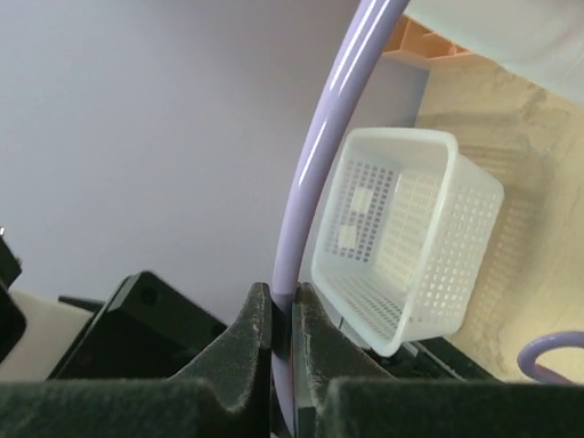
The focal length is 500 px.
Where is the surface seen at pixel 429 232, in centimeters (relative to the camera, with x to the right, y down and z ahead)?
(14.6, 1.4, 52.9)

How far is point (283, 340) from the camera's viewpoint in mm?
95

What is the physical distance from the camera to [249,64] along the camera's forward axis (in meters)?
0.818

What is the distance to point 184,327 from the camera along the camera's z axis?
0.196m

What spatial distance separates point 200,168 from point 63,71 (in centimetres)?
25.2

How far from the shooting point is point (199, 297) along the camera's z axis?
0.864 m

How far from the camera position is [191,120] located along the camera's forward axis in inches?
32.04

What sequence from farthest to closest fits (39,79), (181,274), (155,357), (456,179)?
(181,274) → (39,79) → (456,179) → (155,357)

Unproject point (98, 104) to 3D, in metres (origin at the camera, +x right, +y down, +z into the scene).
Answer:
(-0.303, -0.179, 0.778)

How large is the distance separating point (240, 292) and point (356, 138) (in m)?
0.336

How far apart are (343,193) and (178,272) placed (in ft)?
1.031

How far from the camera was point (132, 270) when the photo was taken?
0.832 metres

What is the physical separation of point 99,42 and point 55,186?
0.234 metres

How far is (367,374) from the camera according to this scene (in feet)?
0.253

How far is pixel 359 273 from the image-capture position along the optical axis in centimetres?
83.9

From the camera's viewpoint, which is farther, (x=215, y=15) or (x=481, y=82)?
(x=215, y=15)

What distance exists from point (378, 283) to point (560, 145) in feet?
1.170

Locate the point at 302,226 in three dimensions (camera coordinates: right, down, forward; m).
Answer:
(0.002, 0.002, 0.114)

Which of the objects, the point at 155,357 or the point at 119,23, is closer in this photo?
the point at 155,357

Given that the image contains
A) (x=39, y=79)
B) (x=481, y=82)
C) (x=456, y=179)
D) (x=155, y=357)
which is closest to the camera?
(x=155, y=357)

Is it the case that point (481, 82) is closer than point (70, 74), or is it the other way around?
point (481, 82)

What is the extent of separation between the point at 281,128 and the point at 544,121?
422mm

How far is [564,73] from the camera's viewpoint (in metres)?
0.215
